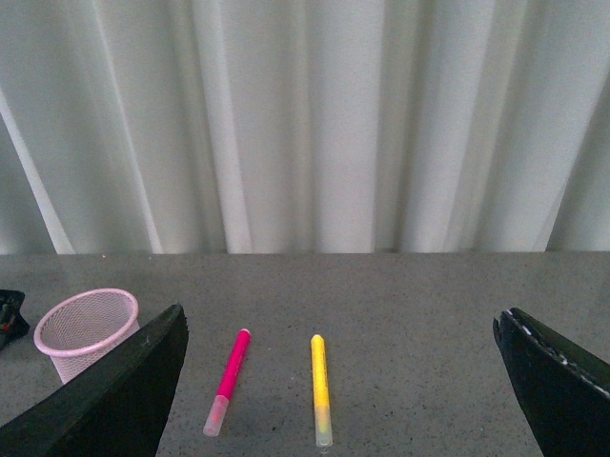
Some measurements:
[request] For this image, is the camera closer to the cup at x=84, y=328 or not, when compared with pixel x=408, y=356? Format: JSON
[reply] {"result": true}
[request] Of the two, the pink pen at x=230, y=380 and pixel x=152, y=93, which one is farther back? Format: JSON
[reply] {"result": "pixel x=152, y=93"}
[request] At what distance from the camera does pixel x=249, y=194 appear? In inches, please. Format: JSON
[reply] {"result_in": 23.3}
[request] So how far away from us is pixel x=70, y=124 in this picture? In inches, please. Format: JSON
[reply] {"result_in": 22.4}
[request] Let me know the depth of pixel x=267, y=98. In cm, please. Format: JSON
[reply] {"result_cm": 53.4}
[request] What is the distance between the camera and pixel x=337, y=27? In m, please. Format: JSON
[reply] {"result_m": 0.486}
